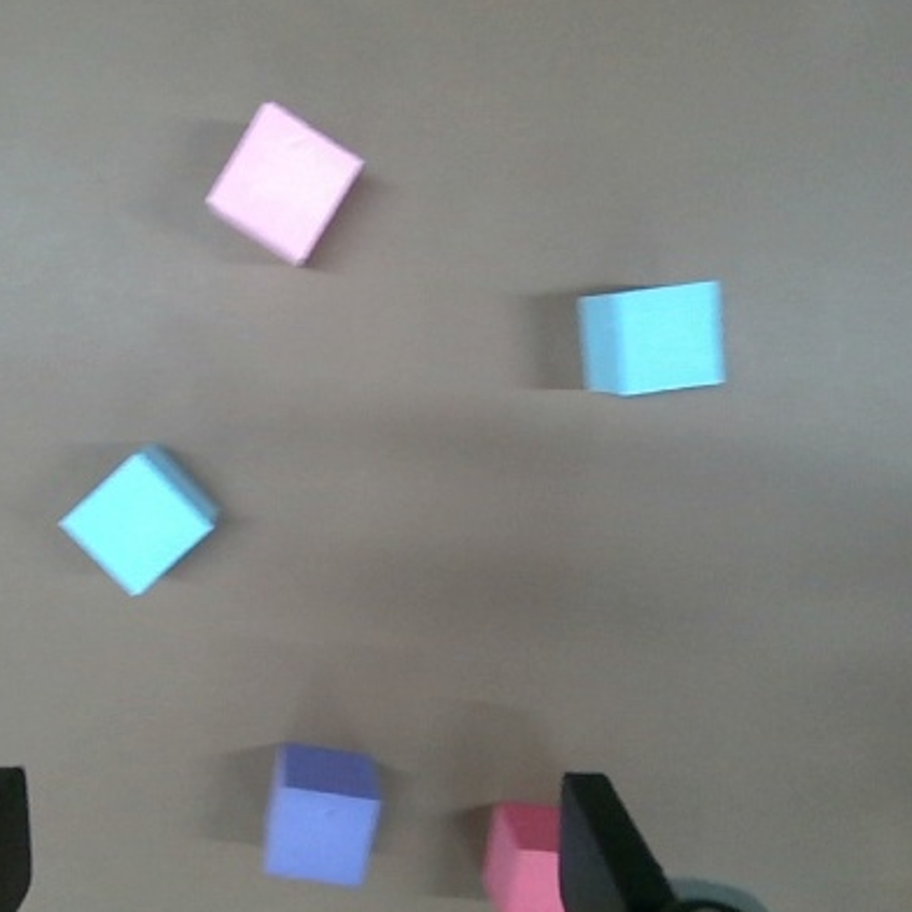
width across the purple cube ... 6.8 cm
